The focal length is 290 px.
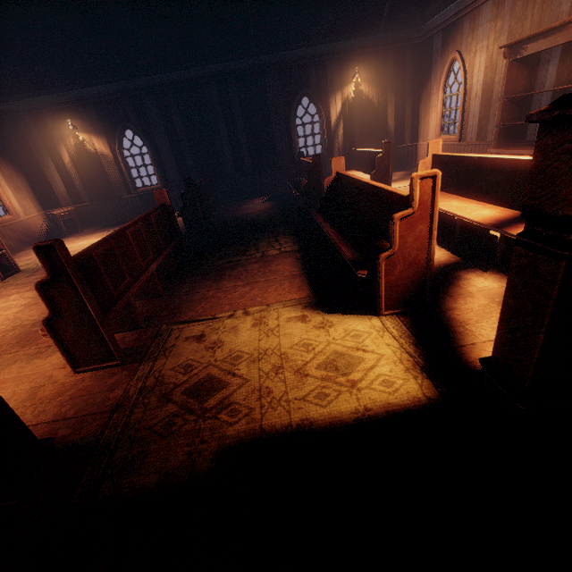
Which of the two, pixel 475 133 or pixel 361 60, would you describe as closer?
pixel 475 133

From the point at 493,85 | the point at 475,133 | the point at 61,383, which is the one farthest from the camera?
the point at 475,133

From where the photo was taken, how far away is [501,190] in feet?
12.0

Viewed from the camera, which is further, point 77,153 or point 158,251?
point 77,153

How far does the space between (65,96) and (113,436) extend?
11259 mm

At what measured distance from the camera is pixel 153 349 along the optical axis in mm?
3004

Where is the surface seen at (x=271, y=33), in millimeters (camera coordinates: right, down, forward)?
(-441, -7545, 8547)

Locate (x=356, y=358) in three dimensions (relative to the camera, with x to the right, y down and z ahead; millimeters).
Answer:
(582, 604, 2373)

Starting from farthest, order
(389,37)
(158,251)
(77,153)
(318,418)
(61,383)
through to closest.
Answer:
(77,153), (389,37), (158,251), (61,383), (318,418)

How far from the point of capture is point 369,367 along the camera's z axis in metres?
2.26

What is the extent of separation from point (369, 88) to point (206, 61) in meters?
5.31

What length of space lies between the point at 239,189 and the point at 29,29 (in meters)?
6.69

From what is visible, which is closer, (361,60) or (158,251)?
(158,251)

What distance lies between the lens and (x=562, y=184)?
47.8 inches

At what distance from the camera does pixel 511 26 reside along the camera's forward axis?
6.04m

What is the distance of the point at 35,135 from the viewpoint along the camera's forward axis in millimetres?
9367

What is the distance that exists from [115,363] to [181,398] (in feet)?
3.31

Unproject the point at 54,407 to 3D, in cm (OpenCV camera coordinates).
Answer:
(-203, 107, 250)

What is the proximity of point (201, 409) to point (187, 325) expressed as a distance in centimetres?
133

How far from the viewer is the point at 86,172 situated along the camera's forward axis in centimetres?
995

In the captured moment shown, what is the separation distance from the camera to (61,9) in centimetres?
724

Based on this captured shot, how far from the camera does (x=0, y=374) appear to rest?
310 centimetres

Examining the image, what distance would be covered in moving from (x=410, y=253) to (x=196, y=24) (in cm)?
961
